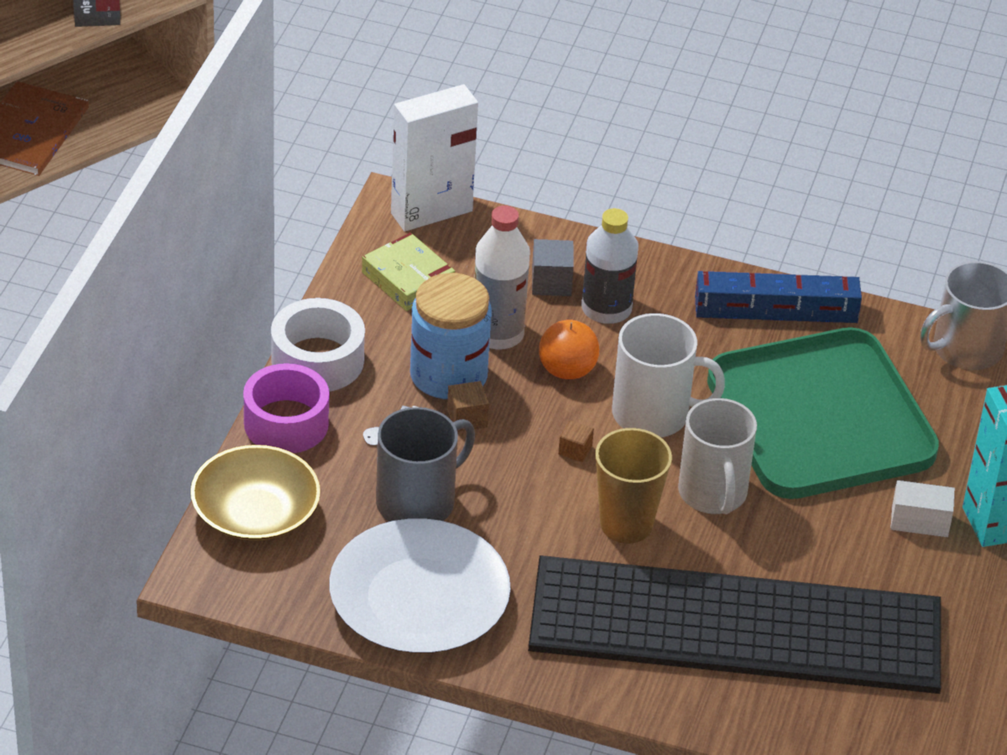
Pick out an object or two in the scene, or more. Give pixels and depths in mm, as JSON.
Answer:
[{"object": "cube", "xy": [576, 441], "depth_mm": 3611}, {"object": "jar", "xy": [450, 333], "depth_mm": 3616}]

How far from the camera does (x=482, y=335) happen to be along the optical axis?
363.9 cm

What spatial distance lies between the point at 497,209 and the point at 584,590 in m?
0.47

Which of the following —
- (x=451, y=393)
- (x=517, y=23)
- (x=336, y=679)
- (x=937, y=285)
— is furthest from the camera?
(x=517, y=23)

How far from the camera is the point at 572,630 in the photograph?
3428mm

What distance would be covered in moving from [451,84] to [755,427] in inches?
72.64

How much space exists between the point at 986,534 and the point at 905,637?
182 millimetres

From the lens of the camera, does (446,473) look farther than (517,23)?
No

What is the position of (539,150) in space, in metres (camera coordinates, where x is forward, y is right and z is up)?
(5.155, 0.057, 0.360)

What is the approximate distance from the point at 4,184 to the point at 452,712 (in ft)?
4.08

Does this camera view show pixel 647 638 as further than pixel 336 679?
No

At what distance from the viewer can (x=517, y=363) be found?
3739 mm

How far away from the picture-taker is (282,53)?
5.30 metres

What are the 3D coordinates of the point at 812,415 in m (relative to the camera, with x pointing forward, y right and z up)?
(3.696, 0.352, -0.043)

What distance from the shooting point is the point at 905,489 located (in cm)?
356.4

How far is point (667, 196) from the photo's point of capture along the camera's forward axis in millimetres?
5089

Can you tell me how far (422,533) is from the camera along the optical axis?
11.538ft

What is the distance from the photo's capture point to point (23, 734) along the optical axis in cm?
365.5
